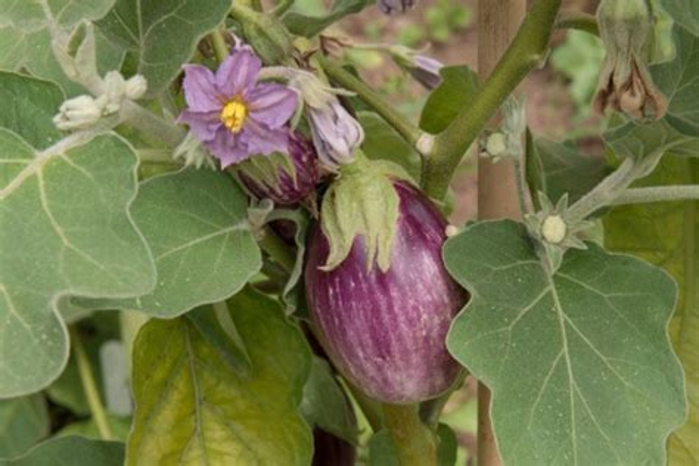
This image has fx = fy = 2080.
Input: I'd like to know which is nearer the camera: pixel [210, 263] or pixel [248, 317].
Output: pixel [210, 263]
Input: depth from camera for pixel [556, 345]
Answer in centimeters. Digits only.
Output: 95.0
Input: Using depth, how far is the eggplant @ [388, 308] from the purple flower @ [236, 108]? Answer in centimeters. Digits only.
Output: 11.6
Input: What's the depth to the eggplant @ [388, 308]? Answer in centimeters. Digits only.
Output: 92.9
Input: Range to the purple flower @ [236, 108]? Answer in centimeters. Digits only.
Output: 88.9
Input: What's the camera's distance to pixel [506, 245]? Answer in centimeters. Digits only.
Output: 96.8
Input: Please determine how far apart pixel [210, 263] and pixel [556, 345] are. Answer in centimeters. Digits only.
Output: 16.3
